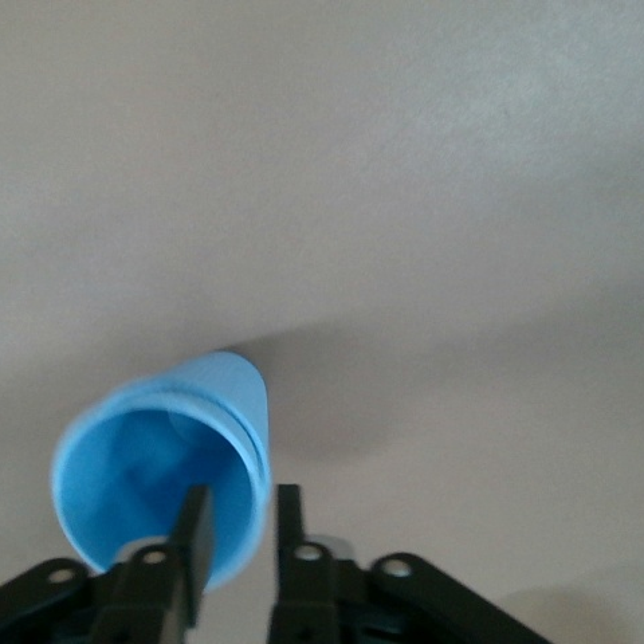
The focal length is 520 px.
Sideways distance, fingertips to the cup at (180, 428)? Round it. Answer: 4 centimeters to the left, roughly.
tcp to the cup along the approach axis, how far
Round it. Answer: About 12 centimeters.
